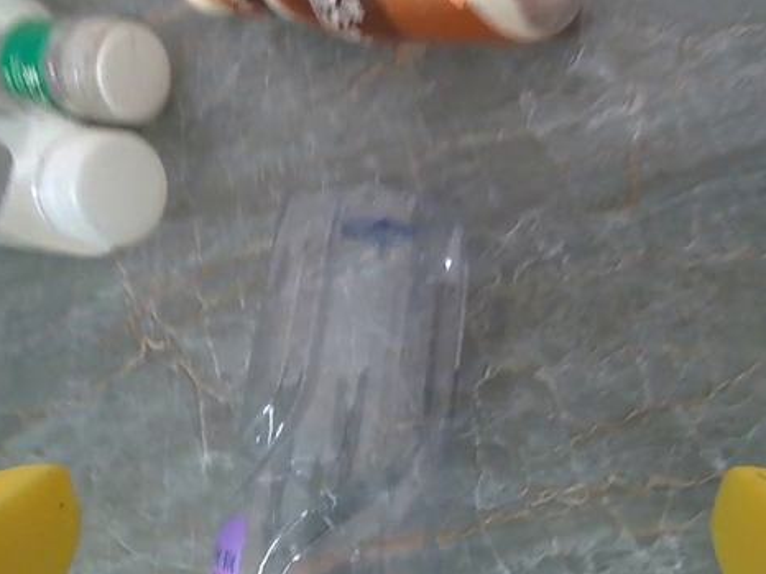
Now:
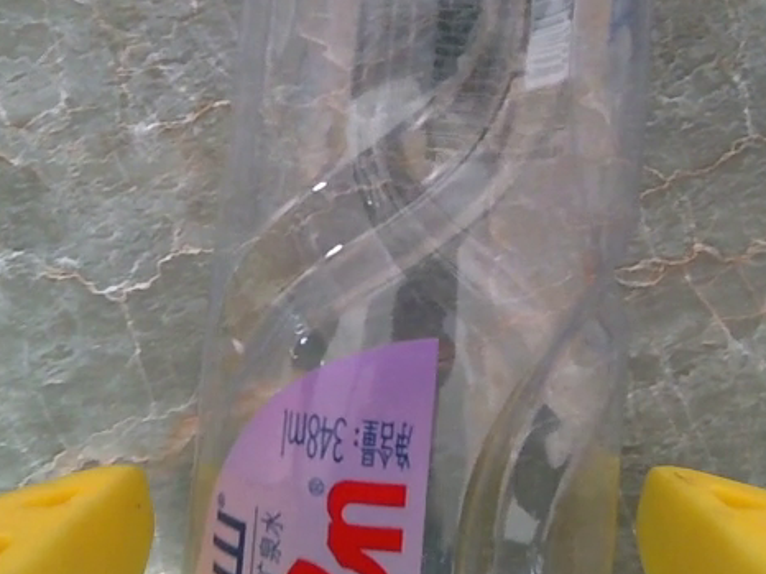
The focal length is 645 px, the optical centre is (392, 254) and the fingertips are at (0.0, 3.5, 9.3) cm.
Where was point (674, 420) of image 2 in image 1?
out of view
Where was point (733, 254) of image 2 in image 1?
[638, 485]
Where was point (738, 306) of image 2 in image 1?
[640, 524]
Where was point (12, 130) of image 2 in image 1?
[221, 381]
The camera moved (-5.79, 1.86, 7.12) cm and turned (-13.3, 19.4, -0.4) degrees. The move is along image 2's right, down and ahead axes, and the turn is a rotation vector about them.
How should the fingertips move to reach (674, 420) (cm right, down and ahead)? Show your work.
In image 1: out of view, so can't triangulate
Depth: about 11.2 cm
Right of the camera = (x - centre x) * depth / focal length = (674 - 392) * 11.2 / 645 = 4.9 cm
Down from the camera = (y - centre y) * depth / focal length = (420 - 254) * 11.2 / 645 = 2.9 cm
Offset = (right, down, depth) - fingertips = (4.9, 2.9, 11.2) - (0.0, 3.5, 9.3) = (4.9, -0.6, 1.9) cm
Between the fingers? no
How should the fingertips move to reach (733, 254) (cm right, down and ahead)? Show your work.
In image 1: (638, 485)
Lens distortion: small
With the camera's turn undone = (638, 485) rotated by (13.3, -19.4, 0.4) degrees = (401, 317)
Disparity in x = 401 - 733 = -332 px
Pixels from centre = 401 - 392 = 9 px
Depth = (focal length * move right - pixels from centre * move ahead) / disparity = (645 * (-5.79) - 9 * 7.12) / (-332) = (-3734.55 - 64.08) / (-332) = -3798.63 / (-332) = 11.4 cm
Right of the camera = (x - centre x) * depth / focal length = (733 - 392) * 11.4 / 645 = 6.0 cm
Down from the camera = (y - centre y) * depth / focal length = (254 - 254) * 11.4 / 645 = 0.0 cm
Offset = (right, down, depth) - fingertips = (6.0, 0.0, 11.4) - (0.0, 3.5, 9.3) = (6.0, -3.5, 2.1) cm
Between the fingers? no
